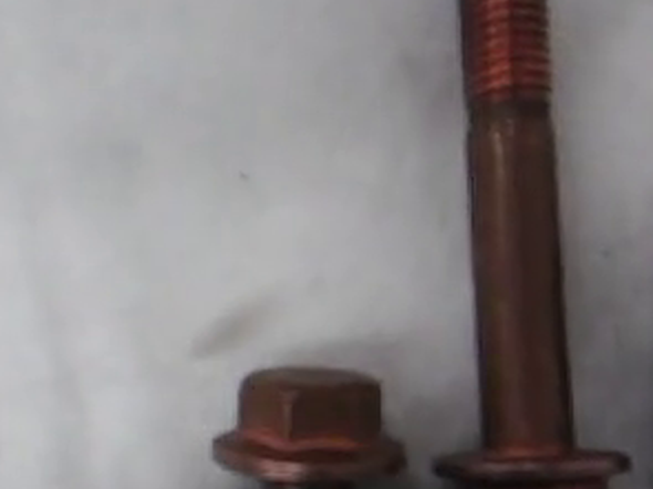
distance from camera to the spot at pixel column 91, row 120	121 millimetres.
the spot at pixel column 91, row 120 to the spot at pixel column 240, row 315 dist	27 millimetres.
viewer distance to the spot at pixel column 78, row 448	119 millimetres.
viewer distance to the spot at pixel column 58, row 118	121 millimetres.
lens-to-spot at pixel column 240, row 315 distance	121 millimetres.
